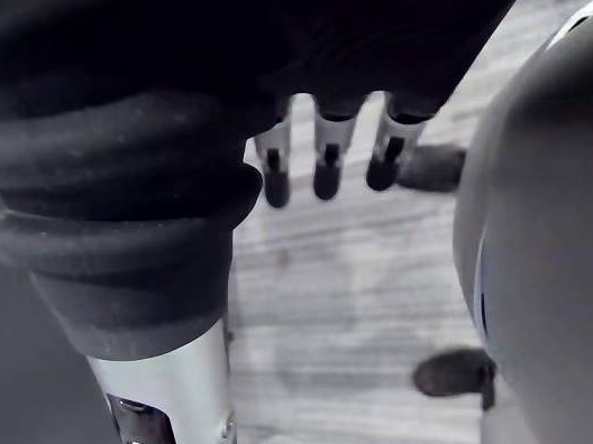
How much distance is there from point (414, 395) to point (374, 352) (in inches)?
3.59

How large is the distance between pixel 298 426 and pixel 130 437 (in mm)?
669

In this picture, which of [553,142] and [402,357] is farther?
[402,357]

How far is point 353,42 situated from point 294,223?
0.550 meters

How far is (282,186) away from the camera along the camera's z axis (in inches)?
6.87

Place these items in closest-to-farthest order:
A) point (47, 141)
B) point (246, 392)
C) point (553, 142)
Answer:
point (47, 141) < point (553, 142) < point (246, 392)

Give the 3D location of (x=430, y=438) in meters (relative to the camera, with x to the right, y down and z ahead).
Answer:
(0.221, 0.359, 0.542)

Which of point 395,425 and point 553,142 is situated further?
point 395,425

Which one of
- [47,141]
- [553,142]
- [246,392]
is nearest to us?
[47,141]

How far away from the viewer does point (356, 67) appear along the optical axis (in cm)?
7.4

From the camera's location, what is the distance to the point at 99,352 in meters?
0.067

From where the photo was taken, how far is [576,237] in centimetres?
10.9

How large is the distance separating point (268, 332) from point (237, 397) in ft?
0.583

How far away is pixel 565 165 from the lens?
117 mm

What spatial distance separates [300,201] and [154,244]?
0.548 m

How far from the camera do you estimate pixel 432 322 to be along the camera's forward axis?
527mm

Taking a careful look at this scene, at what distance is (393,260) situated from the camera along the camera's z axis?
544mm

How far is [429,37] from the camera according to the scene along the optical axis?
6.8cm

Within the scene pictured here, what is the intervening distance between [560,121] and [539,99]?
21 millimetres

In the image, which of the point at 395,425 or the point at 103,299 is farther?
the point at 395,425

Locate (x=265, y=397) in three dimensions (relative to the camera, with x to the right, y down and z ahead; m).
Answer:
(-0.063, 0.358, 0.674)

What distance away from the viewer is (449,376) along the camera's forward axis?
20.36 inches

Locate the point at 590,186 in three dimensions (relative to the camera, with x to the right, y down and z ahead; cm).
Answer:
(9.3, -1.1, 10.6)
